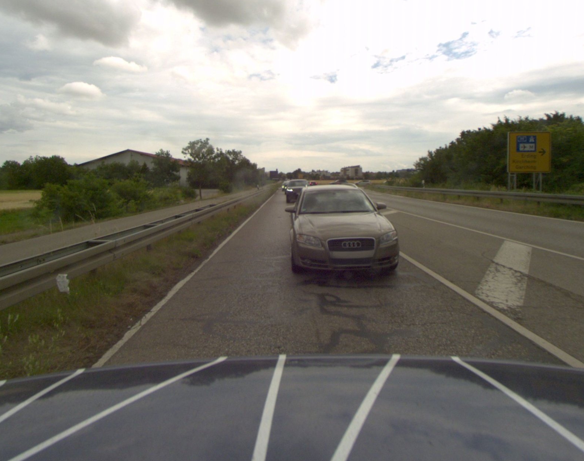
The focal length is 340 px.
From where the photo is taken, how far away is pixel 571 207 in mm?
12153

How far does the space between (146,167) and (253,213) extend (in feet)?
208

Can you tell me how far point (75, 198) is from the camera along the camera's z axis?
1497 cm

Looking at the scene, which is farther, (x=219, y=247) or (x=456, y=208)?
(x=456, y=208)

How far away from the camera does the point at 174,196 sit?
25720mm

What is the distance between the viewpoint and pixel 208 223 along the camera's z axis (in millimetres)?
11887

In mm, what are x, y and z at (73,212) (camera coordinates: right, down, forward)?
(-10204, -879, 15346)

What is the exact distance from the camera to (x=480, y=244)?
825 centimetres

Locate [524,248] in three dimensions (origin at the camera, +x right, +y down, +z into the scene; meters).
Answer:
(5.14, 0.36, 7.73)

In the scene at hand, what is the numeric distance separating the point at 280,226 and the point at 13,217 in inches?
904

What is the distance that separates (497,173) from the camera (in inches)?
1110

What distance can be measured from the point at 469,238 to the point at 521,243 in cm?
114

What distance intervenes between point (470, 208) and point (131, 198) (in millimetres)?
19346

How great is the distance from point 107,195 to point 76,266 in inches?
578

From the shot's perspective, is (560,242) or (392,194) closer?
(560,242)

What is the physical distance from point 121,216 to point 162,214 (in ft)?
6.82

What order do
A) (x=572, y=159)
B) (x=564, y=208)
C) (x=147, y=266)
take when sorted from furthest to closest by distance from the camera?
(x=572, y=159) > (x=564, y=208) > (x=147, y=266)

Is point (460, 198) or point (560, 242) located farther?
point (460, 198)

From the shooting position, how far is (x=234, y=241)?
9.80 metres

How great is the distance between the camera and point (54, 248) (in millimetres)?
9307

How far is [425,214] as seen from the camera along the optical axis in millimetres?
14708

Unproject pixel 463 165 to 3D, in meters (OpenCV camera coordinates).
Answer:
(15.10, -5.87, 29.74)

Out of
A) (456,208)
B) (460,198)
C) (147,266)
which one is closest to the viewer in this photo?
(147,266)
